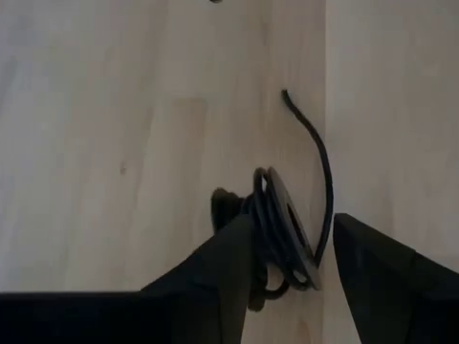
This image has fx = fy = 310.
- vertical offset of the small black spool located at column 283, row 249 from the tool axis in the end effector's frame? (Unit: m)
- In the tool frame, the vertical correction needed to align with the small black spool located at column 283, row 249 is 0.028 m down.
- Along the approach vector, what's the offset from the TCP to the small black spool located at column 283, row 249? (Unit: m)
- Counting only the direction the gripper points, the small black spool located at column 283, row 249 is ahead of the jaw tips by 0.028 m.
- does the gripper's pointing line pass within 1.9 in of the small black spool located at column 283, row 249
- yes
